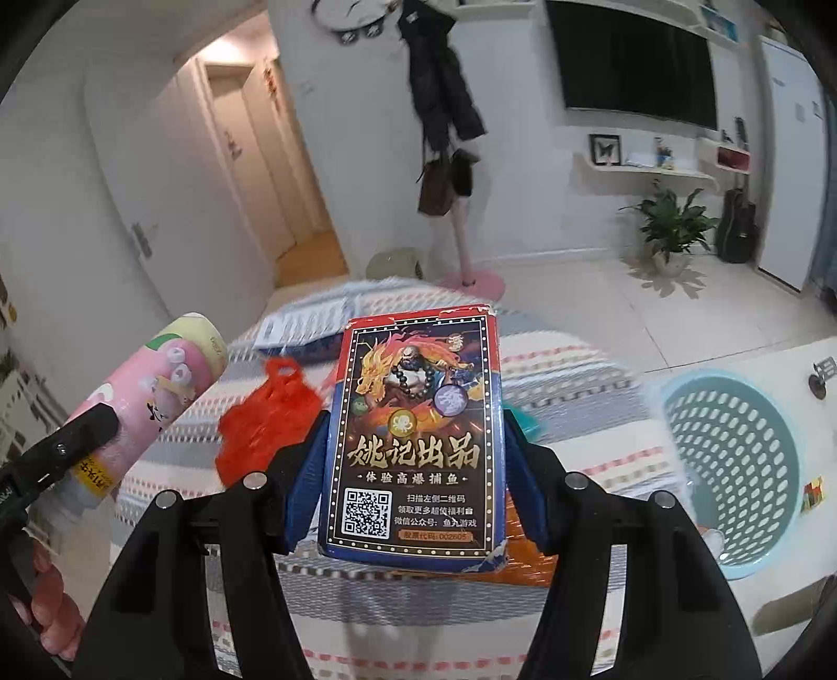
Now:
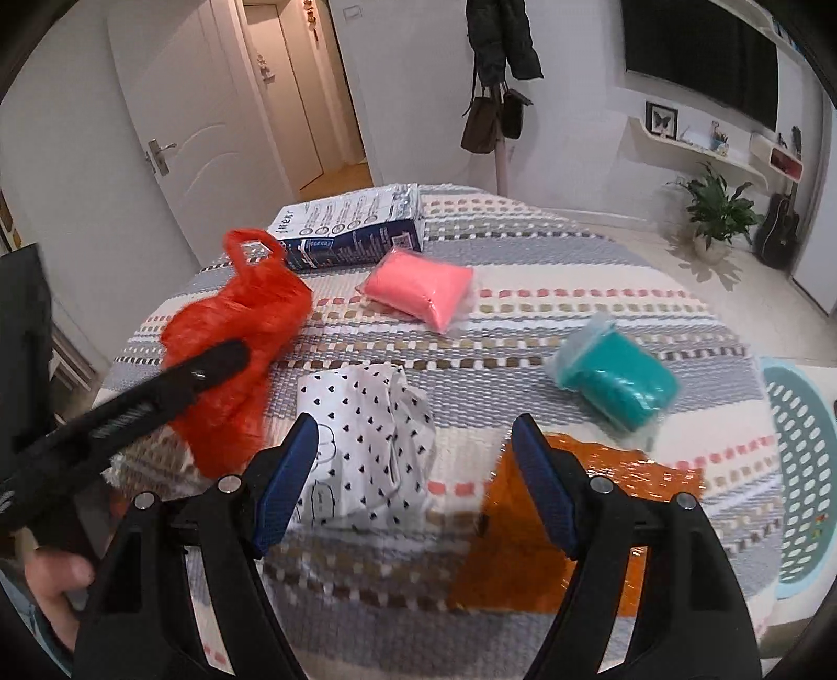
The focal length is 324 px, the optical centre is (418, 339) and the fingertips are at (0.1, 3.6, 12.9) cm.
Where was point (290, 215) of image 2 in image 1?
[271, 325]
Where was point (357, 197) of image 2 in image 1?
[318, 309]
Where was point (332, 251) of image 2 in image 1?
[305, 354]
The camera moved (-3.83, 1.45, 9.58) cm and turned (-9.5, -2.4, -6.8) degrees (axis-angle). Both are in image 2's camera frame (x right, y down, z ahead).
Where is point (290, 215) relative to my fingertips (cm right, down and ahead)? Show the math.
Match in image 1: (271, 325)
Lens distortion: too large to triangulate
Depth ≈ 25.4 cm
Right of the camera ≈ -11.3 cm
Down from the camera ≈ -10.9 cm
Offset = (right, down, depth) - fingertips = (-11.3, -10.9, 25.4) - (0.1, 3.6, 12.9) = (-11.4, -14.5, 12.5) cm
Would the fingertips close on that exact spot? no
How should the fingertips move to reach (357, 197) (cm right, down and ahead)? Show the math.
Match in image 1: (318, 309)
Lens distortion: too large to triangulate
Depth ≈ 24.9 cm
Right of the camera ≈ -5.1 cm
Down from the camera ≈ -11.9 cm
Offset = (right, down, depth) - fingertips = (-5.1, -11.9, 24.9) - (0.1, 3.6, 12.9) = (-5.2, -15.5, 12.0) cm
Would the fingertips close on that exact spot? no
